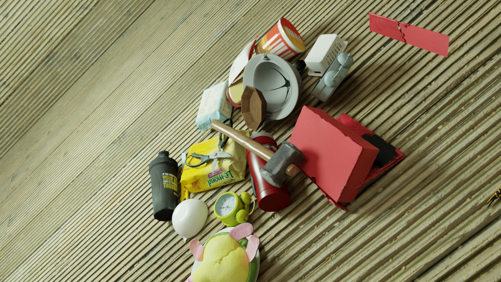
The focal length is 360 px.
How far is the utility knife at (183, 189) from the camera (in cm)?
115.9
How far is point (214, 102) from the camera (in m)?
1.185
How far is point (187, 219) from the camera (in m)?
0.988
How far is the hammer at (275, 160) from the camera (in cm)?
88.5
